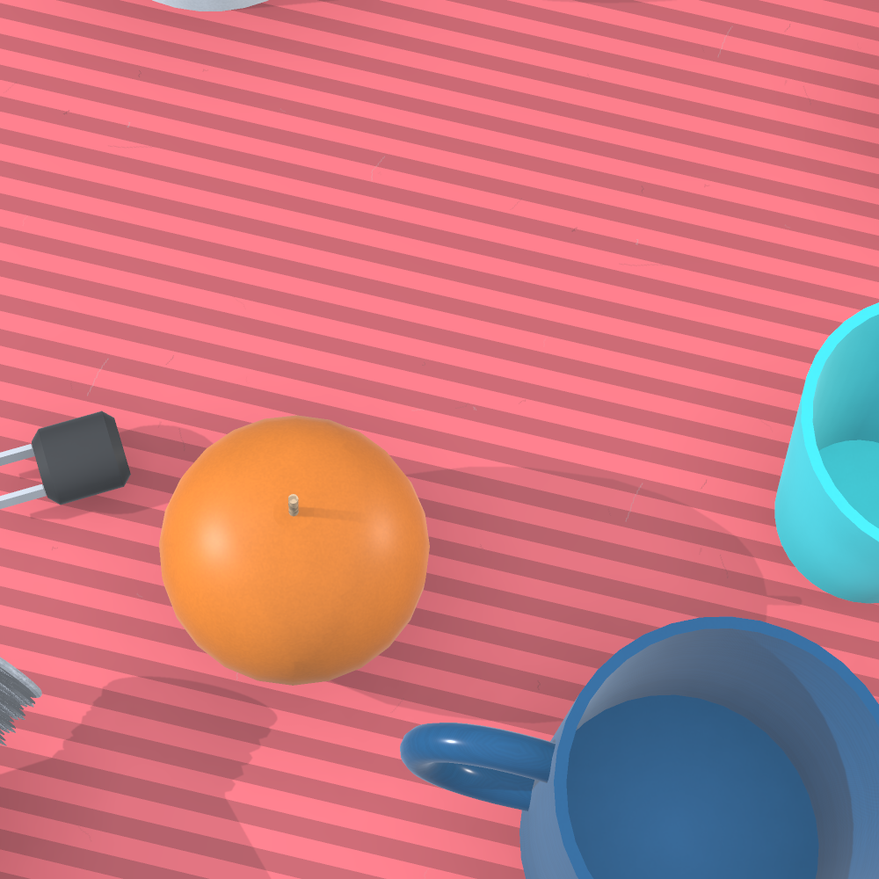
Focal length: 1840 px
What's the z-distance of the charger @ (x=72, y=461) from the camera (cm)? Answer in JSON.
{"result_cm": 52}
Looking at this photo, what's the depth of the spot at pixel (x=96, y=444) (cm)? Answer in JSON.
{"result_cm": 52}
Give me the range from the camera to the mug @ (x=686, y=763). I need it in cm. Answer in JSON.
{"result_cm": 51}
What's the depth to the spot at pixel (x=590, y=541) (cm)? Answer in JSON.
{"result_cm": 54}
